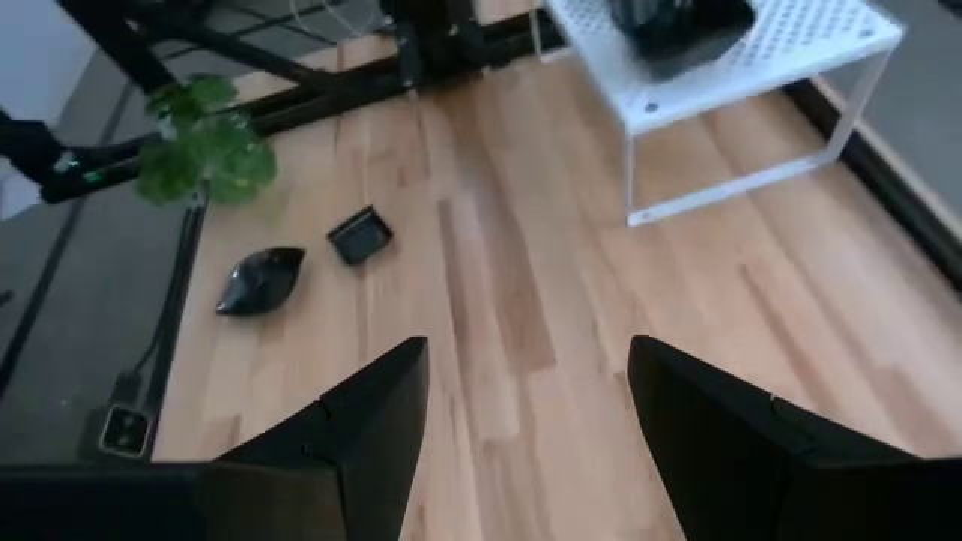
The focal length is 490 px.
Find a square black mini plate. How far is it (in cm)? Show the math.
Location: (363, 235)
Edge pixels: (339, 252), (383, 221)
Size in the image = √((383 − 339)² + (252 − 221)²) = 54 px
True size ≈ 6.0 cm
Distance from the camera = focal length × true size / size in the image = 490 × 6.0 / 54 = 54.4 cm
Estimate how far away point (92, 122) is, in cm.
270.5
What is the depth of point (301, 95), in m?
0.726
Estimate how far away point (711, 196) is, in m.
0.484
